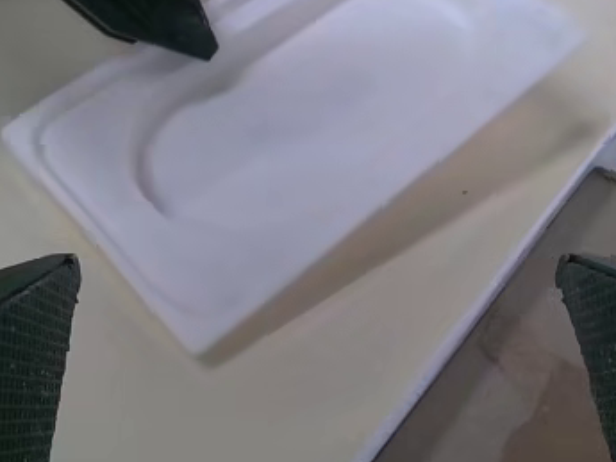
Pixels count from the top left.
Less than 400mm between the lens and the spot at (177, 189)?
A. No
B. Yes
B.

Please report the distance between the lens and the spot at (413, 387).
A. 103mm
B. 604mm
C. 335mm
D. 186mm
D.

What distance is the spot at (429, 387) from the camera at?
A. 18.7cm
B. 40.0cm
A.

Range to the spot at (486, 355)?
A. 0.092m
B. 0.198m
B.

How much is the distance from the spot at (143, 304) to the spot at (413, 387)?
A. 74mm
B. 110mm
A.

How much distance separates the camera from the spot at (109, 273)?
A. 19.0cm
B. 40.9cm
A.

